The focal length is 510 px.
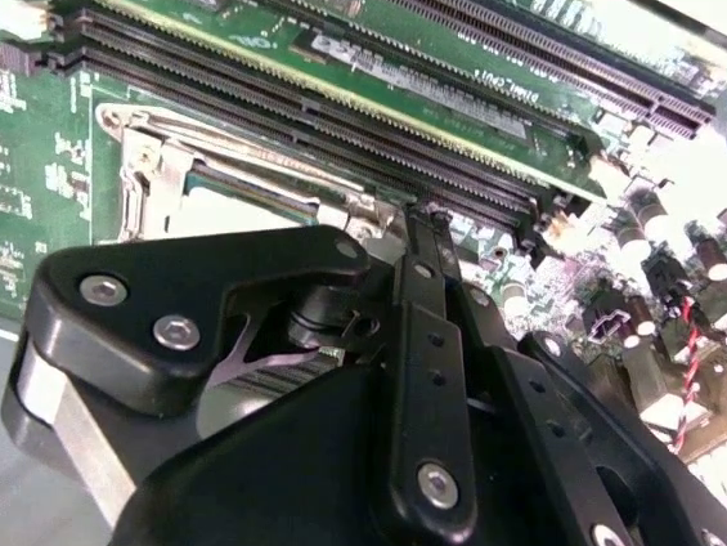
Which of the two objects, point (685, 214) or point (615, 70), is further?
point (685, 214)

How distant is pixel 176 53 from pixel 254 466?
11.4 cm

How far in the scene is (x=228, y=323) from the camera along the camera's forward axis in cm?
9.4

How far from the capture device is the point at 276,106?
14.0 centimetres

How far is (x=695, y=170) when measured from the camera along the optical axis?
13.8 cm

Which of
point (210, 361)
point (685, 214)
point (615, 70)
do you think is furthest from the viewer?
point (685, 214)

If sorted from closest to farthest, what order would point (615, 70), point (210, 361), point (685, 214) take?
1. point (210, 361)
2. point (615, 70)
3. point (685, 214)

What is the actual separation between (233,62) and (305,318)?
0.243 ft

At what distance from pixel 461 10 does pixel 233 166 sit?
7.9 centimetres

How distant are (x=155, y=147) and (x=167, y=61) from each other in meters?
0.03

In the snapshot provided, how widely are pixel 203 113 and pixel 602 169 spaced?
0.11 m

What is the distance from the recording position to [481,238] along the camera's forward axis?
0.16 meters

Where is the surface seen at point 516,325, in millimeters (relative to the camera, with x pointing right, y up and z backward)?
(56, -19, -185)

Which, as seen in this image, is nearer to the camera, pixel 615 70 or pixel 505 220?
pixel 615 70

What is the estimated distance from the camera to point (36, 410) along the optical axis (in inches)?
3.09

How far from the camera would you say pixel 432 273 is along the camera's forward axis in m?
0.12

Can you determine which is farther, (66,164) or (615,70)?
(66,164)

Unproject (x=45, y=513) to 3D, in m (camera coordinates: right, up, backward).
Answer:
(-0.113, -0.085, -0.184)

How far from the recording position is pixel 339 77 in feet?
0.34

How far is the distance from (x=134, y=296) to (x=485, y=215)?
0.349 ft

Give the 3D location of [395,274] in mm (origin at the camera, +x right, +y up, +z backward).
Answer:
(8, 0, -119)

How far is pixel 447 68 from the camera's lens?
0.424 ft

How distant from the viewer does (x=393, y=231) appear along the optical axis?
0.15 metres
